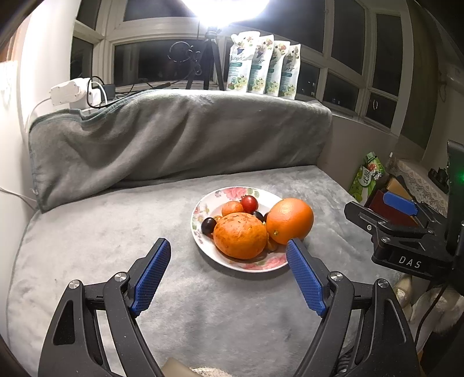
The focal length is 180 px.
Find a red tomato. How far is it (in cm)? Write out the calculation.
Position in the image: (248, 202)
Endpoints: (245, 195), (253, 211)
Size in the image = sqrt((253 - 245)^2 + (211 - 195)^2) = 18 px
Actual size ≈ 3.1 cm
Depth = focal length * actual size / size in the image = 180 * 3.1 / 18 = 31.0 cm
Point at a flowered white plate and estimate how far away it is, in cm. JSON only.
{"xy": [208, 207], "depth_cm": 30.3}
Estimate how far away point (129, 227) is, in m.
0.272
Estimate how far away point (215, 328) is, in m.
0.161
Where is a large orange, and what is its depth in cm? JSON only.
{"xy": [290, 219], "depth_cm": 22.3}
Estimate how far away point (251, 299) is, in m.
0.195
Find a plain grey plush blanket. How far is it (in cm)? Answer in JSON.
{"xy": [155, 136], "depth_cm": 32.1}
